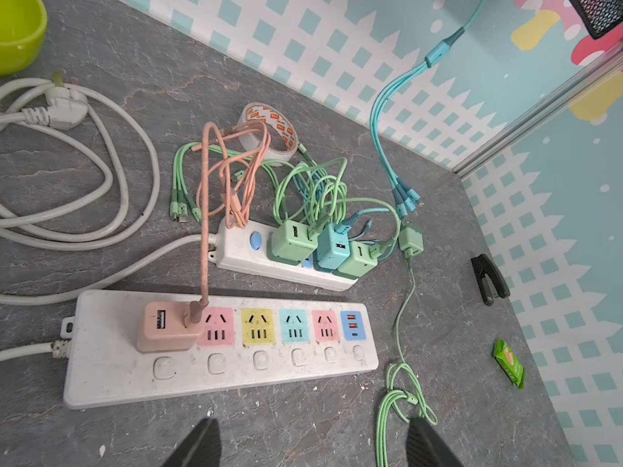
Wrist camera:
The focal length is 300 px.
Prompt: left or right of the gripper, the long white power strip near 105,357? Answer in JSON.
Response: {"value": "left"}

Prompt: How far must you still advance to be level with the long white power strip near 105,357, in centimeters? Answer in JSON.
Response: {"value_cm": 10.5}

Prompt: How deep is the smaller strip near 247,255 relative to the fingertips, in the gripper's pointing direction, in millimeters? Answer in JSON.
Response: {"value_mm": 231}

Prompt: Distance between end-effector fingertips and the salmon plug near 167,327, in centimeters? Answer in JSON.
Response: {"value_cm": 14.9}

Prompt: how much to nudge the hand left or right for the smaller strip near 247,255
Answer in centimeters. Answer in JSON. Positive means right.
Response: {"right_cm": -6.5}

